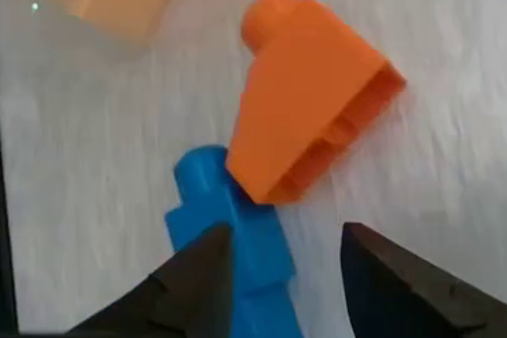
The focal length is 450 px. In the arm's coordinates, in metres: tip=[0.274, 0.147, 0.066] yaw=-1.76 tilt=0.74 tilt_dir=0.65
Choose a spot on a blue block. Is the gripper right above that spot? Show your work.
Blue block: at (250, 287)
Going straight down, the gripper lands at: (379, 230)
Gap right in the picture ≈ -0.036 m
Gap up in the picture ≈ -0.020 m
Picture right, in the arm's axes = (cos(yaw), sin(yaw)) = (cos(-1.76), sin(-1.76)) = (-0.188, -0.982)
Picture up, in the arm's axes = (-sin(yaw), cos(yaw)) = (0.982, -0.188)
Move = gap right × picture right + gap up × picture up = -0.036 × (-0.188, -0.982) + (-0.020) × (0.982, -0.188) = (-0.013, 0.039) m
New position = tip + move = (0.274, 0.147) + (-0.013, 0.039) = (0.261, 0.186) m
Distance to move = √((-0.013)² + 0.039²) = 0.041 m
Lined up (within 0.02 m)? 0.041 ≥ 0.02, so no
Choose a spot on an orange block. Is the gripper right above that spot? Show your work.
Orange block: at (309, 99)
Going straight down, the gripper lands at: (379, 230)
Gap right in the picture ≈ -0.010 m
Gap up in the picture ≈ 0.043 m
Picture right, in the arm's axes = (cos(yaw), sin(yaw)) = (cos(-1.76), sin(-1.76)) = (-0.188, -0.982)
Picture up, in the arm's axes = (-sin(yaw), cos(yaw)) = (0.982, -0.188)
Move = gap right × picture right + gap up × picture up = -0.010 × (-0.188, -0.982) + 0.043 × (0.982, -0.188) = (0.044, 0.002) m
New position = tip + move = (0.274, 0.147) + (0.044, 0.002) = (0.318, 0.149) m
Distance to move = √(0.044² + 0.002²) = 0.044 m
Lined up (within 0.02 m)? 0.044 ≥ 0.02, so no
